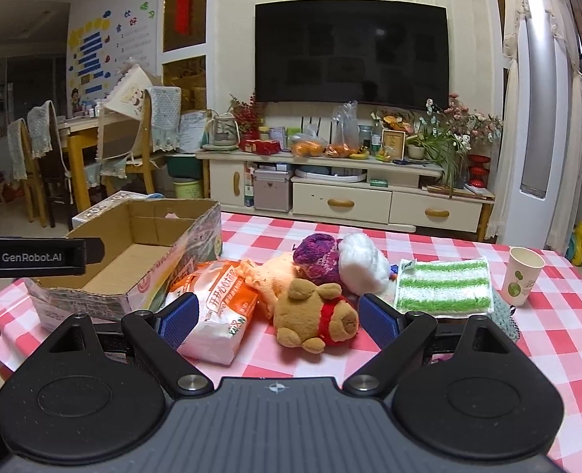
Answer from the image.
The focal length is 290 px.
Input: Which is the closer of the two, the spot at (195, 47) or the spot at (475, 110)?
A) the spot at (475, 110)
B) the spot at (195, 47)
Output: A
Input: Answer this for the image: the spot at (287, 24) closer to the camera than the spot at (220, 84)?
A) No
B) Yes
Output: B
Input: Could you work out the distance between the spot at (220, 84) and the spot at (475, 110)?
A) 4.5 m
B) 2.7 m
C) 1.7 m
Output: C
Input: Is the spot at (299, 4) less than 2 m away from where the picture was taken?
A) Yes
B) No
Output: A
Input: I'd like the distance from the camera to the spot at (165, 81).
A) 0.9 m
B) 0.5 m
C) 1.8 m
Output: C
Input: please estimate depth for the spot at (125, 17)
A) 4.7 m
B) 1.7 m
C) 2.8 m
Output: B
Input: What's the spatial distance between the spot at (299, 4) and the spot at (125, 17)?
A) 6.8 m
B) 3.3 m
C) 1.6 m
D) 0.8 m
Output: C
